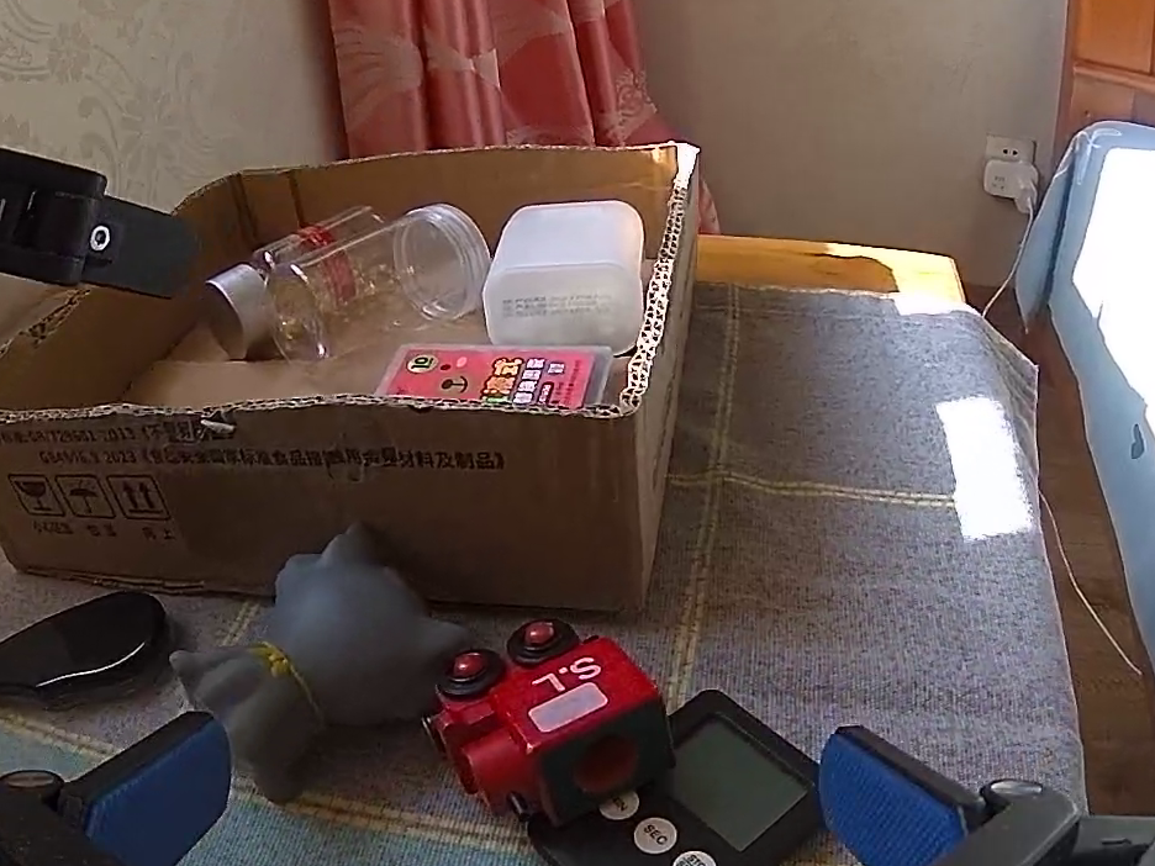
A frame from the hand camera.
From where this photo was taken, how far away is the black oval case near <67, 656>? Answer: Approx. 28.3 centimetres.
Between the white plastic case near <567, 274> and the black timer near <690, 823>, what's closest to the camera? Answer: The black timer.
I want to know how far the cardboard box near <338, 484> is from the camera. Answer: Approx. 26.8 centimetres.
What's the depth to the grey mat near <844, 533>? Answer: Approx. 30.9 centimetres.
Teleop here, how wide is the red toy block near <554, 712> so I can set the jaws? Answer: Approx. 5.3 centimetres.
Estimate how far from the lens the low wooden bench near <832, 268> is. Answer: Approx. 46.6 centimetres.
